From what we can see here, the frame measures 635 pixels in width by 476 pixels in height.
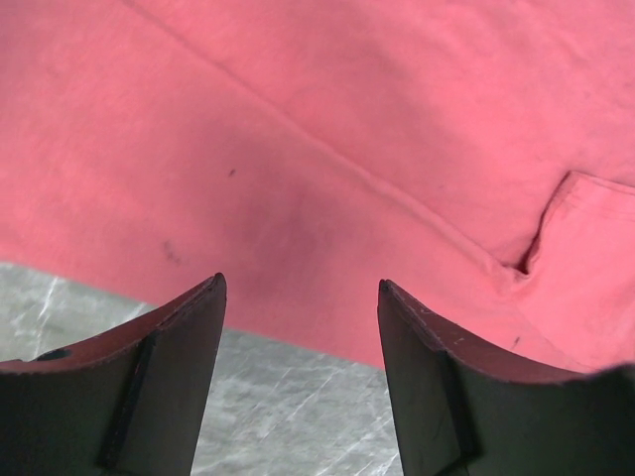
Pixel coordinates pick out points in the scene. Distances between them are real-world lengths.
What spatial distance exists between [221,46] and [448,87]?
135 mm

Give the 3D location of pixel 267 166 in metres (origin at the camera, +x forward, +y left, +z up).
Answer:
(0.211, 0.026, 0.040)

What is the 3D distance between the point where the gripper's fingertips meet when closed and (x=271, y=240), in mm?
82

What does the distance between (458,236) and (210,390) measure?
7.73 inches

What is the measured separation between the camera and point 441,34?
220mm

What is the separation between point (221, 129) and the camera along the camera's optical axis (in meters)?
0.197

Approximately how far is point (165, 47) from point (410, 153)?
146mm

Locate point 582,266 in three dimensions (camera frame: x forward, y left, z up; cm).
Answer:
(33.6, -23.4, -2.3)

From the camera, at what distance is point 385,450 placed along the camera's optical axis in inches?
12.84

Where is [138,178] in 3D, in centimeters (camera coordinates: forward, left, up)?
(19.1, 8.8, 3.0)

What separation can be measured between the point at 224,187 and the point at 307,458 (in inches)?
8.66

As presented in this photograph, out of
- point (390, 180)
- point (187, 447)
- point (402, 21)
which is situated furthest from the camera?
point (390, 180)

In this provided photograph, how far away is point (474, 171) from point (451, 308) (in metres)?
0.105

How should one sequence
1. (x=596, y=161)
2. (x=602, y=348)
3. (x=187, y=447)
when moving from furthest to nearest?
1. (x=602, y=348)
2. (x=596, y=161)
3. (x=187, y=447)

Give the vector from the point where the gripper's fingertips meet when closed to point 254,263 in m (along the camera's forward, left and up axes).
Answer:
(0.079, 0.030, 0.004)

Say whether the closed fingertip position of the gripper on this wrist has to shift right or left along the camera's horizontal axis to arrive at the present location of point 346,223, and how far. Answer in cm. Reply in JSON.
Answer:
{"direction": "right", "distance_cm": 2.5}

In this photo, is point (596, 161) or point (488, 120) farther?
point (596, 161)

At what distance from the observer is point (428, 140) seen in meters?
0.241

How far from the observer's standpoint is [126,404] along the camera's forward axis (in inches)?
2.92

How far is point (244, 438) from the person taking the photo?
0.883 ft

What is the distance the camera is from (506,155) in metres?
0.266

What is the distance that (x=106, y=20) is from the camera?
166 mm

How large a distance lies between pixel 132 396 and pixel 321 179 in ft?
0.549

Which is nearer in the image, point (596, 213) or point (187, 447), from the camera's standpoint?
point (187, 447)

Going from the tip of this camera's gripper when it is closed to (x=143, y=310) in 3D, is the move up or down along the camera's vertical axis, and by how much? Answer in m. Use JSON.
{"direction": "down", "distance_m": 0.021}

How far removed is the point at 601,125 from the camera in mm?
288
